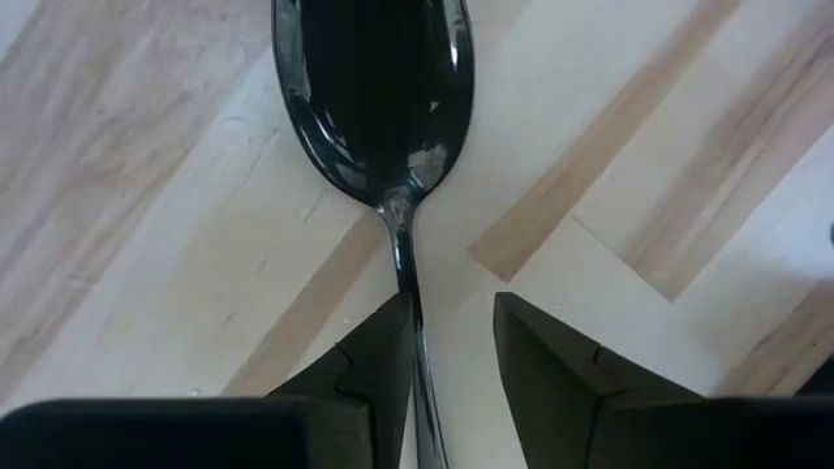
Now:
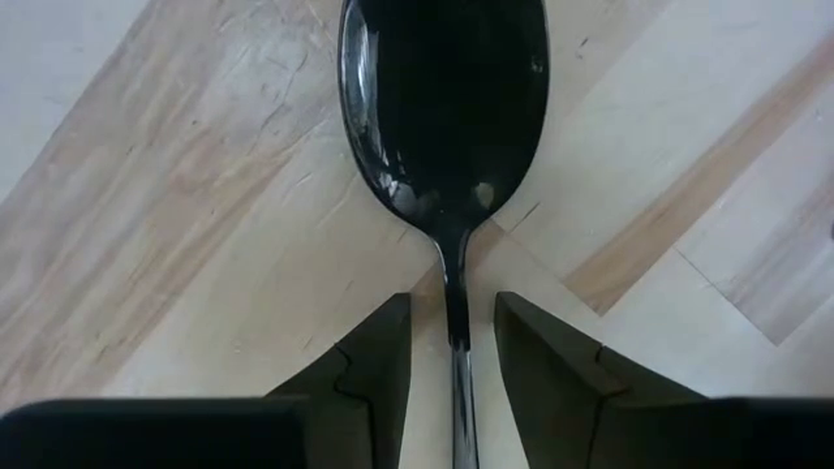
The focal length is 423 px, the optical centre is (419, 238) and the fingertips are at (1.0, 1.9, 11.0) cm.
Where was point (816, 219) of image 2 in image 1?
[699, 179]
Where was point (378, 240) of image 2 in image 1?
[291, 214]
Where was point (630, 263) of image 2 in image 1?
[531, 231]
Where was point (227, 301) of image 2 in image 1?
[143, 285]
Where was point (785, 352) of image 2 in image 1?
[679, 308]
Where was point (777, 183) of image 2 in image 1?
[661, 148]
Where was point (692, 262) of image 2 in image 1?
[588, 227]
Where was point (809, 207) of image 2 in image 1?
[693, 168]
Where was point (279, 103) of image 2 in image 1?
[182, 91]
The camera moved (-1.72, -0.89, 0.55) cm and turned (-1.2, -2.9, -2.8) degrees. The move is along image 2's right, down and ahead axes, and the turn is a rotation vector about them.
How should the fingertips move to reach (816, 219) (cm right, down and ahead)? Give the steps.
Same point in image 1: (699, 179)
Lens distortion: small
Corrected for the turn = (699, 179) rotated by (1.2, 2.9, 2.8) degrees = (735, 182)
Parallax in x = 735 − 816 = -81 px
Pixels from centre = 735 − 419 = 316 px
Depth = (focal length × move right − pixels from centre × move ahead) ÷ parallax = (423 × (-1.72) − 316 × 0.55) ÷ (-81) = (-727.56 − 173.8) ÷ (-81) = -901.36 ÷ (-81) = 11.1 cm
Right of the camera ≈ 10.6 cm
Down from the camera ≈ -0.5 cm
Offset = (right, down, depth) − fingertips = (10.6, -0.5, 11.1) − (1.0, 1.9, 11.0) = (9.6, -2.4, 0.1) cm
Would the fingertips close on that exact spot? no
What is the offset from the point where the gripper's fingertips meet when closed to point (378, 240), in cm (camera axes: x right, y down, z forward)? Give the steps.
Same point in image 1: (291, 214)
Lens distortion: small
Corrected for the turn = (291, 214) rotated by (1.2, 2.9, 2.8) degrees = (315, 200)
Parallax in x = 315 − 378 = -63 px
Pixels from centre = 315 − 419 = -104 px
Depth = (focal length × move right − pixels from centre × move ahead) ÷ parallax = (423 × (-1.72) − (-104) × 0.55) ÷ (-63) = (-727.56 − (-57.2)) ÷ (-63) = -670.36 ÷ (-63) = 10.6 cm
Right of the camera = (x − centre x) × depth ÷ focal length = (378 − 419) × 10.6 ÷ 423 = -1.0 cm
Down from the camera = (y − centre y) × depth ÷ focal length = (240 − 238) × 10.6 ÷ 423 = 0.1 cm
Offset = (right, down, depth) − fingertips = (-1.0, 0.1, 10.6) − (1.0, 1.9, 11.0) = (-2.0, -1.8, -0.4) cm
Would the fingertips close on that exact spot? no
